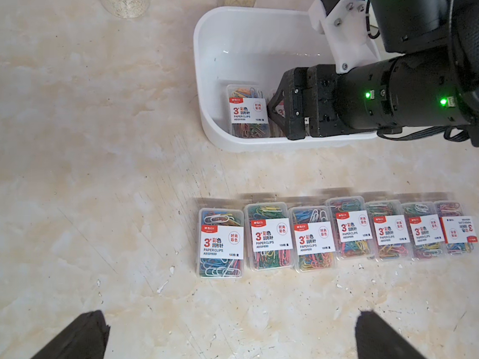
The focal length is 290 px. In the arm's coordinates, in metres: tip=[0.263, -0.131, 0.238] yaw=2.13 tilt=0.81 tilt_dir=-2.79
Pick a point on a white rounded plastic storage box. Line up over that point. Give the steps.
White rounded plastic storage box: at (251, 43)
Where the gripper would land: (178, 290)
Offset right in the image ≈ 0.082 m
Offset up in the image ≈ 0.291 m
Image right, in the arm's axes = (cos(yaw), sin(yaw)) = (cos(2.13), sin(2.13)) = (-0.531, 0.848)
Image up, in the arm's axes = (-sin(yaw), cos(yaw)) = (-0.848, -0.531)
Move = offset right × image right + offset up × image up = 0.082 × (-0.531, 0.848) + 0.291 × (-0.848, -0.531) = (-0.290, -0.085) m
Target = tip + move = (0.263, -0.131) + (-0.290, -0.085) = (-0.027, -0.216) m
Length of the move = √((-0.290)² + (-0.085)²) = 0.302 m
Lined up already (within 0.02 m)? 0.302 ≥ 0.02, so no
